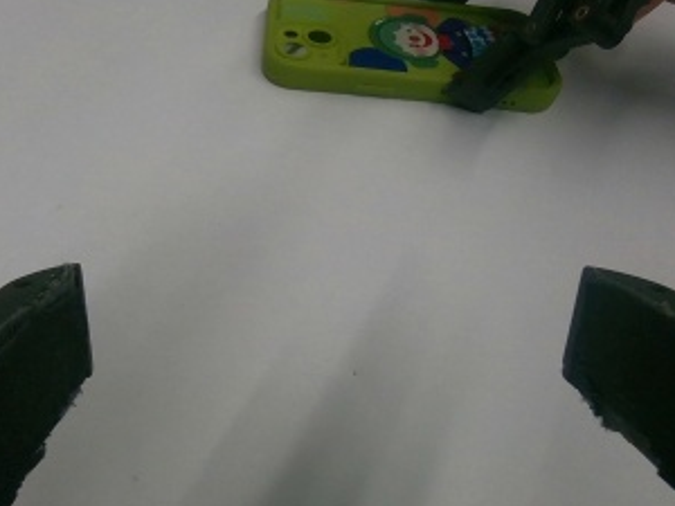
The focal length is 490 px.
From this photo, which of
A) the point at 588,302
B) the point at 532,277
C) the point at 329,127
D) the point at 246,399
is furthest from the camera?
the point at 329,127

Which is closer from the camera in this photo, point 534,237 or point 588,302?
point 588,302

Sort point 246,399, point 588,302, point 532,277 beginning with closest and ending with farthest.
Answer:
point 588,302
point 246,399
point 532,277

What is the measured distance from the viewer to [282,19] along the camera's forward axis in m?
0.253

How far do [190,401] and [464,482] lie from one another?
8.7 cm

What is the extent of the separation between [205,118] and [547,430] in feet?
0.599

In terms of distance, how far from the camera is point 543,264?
0.206 meters

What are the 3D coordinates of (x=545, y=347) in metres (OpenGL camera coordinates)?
(0.074, -0.034, -0.184)

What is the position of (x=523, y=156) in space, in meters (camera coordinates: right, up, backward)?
(0.087, 0.046, -0.241)

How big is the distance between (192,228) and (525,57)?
159mm

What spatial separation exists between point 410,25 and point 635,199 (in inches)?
5.54

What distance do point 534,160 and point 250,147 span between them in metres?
0.133

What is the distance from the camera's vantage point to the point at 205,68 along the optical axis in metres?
0.237

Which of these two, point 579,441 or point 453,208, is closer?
point 579,441

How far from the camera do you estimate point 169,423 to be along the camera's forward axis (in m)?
0.143

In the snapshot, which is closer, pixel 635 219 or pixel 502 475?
pixel 502 475

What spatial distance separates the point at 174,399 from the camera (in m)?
0.147

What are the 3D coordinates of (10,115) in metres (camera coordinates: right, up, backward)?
(-0.144, 0.061, -0.199)

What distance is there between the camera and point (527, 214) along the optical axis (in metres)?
0.220

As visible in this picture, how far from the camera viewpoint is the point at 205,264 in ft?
0.577

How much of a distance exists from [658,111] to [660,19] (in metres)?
0.105

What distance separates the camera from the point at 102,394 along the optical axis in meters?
0.144

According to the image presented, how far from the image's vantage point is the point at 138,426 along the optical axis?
0.141 meters
